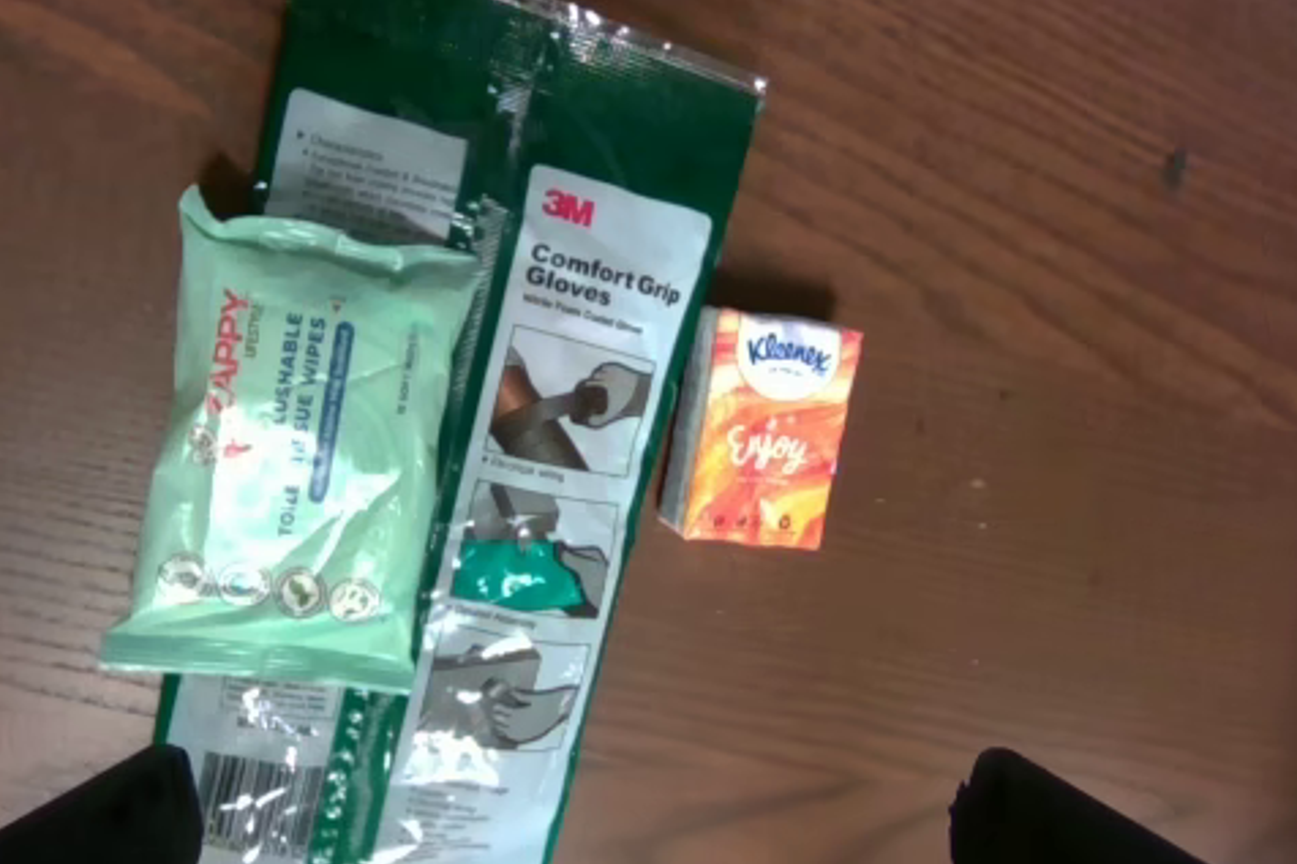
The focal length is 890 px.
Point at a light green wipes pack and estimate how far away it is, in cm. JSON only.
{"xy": [320, 317], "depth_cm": 22.6}
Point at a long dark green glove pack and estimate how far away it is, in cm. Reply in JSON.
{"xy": [494, 129], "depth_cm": 24.9}
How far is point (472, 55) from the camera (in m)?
0.246
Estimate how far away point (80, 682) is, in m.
0.263
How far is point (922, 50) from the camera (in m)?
0.294
